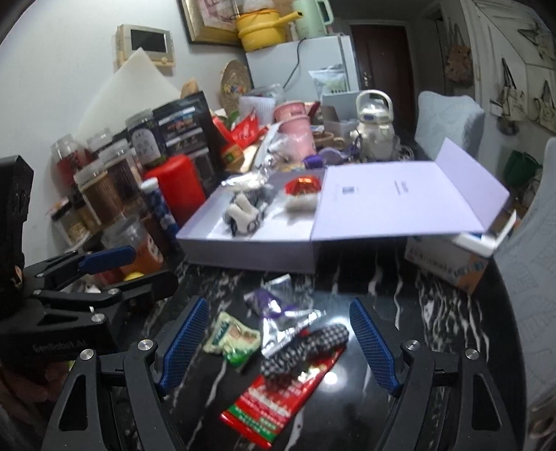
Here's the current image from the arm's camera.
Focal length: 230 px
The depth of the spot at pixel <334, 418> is 14.4 cm.
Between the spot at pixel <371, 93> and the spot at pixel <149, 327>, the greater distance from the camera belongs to the spot at pixel <371, 93>.
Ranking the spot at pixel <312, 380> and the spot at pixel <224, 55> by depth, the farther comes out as the spot at pixel <224, 55>.
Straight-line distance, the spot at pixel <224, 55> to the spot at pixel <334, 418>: 125.8 cm.
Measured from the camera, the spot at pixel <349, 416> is 14.2 cm away.
